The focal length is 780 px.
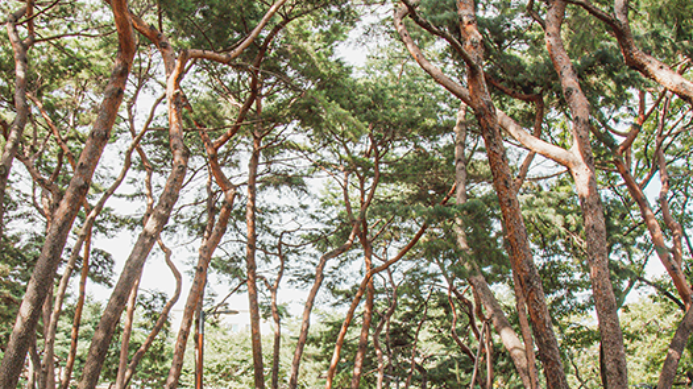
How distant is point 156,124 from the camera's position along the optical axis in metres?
17.0

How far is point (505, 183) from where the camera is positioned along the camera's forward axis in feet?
29.4

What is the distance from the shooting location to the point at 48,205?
665 inches

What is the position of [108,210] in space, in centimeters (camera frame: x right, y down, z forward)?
(-618, 41, 1995)

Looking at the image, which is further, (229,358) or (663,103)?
(229,358)

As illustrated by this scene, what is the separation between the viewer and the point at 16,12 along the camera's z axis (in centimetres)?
1257

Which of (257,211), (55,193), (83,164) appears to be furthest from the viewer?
(257,211)

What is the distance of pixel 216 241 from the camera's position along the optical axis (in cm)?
1544

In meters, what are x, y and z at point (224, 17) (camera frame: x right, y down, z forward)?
(-2.04, -2.94, 12.86)

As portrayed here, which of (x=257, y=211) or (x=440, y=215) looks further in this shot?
(x=257, y=211)

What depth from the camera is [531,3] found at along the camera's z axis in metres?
11.7

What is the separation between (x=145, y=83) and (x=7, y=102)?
2.81 meters

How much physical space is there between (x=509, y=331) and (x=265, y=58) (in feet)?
21.3

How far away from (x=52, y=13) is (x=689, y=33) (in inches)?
431

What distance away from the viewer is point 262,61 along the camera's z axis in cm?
1422

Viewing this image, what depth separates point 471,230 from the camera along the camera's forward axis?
14035 millimetres

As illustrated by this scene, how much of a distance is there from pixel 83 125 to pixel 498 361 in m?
17.2

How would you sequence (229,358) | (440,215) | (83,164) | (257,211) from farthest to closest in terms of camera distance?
(229,358)
(257,211)
(440,215)
(83,164)

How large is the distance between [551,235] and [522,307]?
5.29 meters

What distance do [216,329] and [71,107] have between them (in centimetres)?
2092

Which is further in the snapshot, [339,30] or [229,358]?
[229,358]

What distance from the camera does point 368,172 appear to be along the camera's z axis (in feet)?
63.3

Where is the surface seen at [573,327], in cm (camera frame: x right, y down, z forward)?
(701, 411, 2440)
